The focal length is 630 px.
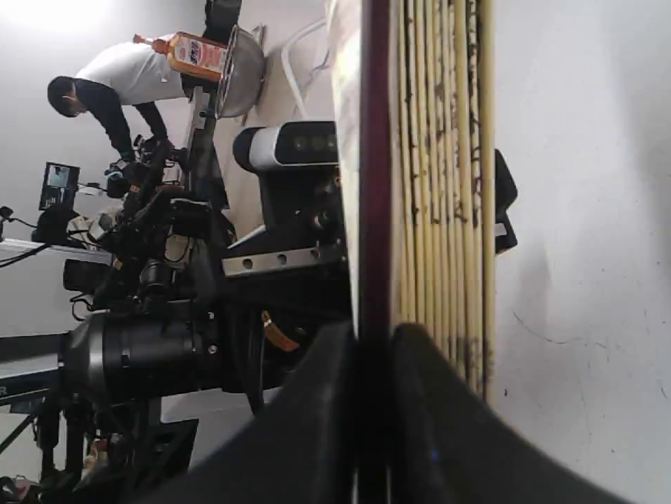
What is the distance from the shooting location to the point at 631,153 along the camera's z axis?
29.1 cm

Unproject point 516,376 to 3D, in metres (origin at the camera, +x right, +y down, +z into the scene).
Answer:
(0.101, 0.070, 0.355)

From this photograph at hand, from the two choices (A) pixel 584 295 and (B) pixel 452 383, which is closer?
(B) pixel 452 383

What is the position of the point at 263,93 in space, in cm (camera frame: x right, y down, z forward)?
(-15.4, -33.7, 134.4)

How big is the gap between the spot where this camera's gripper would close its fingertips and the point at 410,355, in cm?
2.2

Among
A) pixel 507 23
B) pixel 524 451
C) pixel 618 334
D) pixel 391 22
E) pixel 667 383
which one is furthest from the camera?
pixel 507 23

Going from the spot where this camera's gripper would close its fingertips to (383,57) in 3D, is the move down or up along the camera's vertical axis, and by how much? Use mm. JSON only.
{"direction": "up", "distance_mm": 55}

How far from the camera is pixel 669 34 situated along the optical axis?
278 mm

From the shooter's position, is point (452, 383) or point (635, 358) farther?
point (635, 358)

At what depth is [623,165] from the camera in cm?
29.5

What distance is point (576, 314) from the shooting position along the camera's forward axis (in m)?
0.31

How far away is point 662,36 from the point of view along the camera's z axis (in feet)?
0.92

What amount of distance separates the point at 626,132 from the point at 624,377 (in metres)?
0.11

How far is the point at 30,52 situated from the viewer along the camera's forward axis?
126.73 inches

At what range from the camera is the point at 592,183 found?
1.030ft

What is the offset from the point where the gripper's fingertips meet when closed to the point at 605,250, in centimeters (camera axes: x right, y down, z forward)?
(12.2, -2.3, 17.7)

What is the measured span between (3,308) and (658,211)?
115.61 inches

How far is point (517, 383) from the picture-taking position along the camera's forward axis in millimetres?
352

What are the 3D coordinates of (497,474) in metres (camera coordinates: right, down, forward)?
(0.017, 0.023, 0.067)

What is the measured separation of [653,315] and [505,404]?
4.61 inches

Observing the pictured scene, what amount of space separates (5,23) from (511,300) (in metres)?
3.50

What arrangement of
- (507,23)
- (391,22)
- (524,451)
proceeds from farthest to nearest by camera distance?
(507,23), (391,22), (524,451)

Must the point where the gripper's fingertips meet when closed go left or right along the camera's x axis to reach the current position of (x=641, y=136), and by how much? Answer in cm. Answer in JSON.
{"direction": "right", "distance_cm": 13.5}

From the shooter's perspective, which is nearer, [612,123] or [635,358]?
[635,358]

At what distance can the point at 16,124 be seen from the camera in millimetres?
3230

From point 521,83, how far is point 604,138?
9.5cm

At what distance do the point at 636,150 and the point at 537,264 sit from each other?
0.09m
